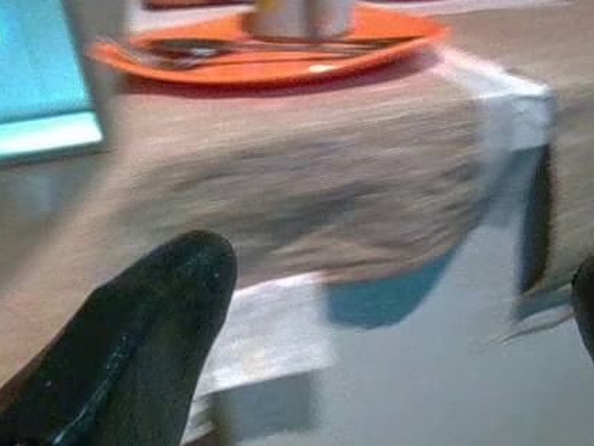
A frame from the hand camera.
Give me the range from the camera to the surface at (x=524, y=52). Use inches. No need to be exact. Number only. 14
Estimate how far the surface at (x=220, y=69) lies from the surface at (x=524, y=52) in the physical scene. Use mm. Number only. 193
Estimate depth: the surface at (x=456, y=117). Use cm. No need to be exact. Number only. 29
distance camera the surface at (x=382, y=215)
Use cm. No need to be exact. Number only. 29
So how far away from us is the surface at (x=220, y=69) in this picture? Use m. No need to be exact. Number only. 0.35
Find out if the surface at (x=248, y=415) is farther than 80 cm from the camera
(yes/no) No.
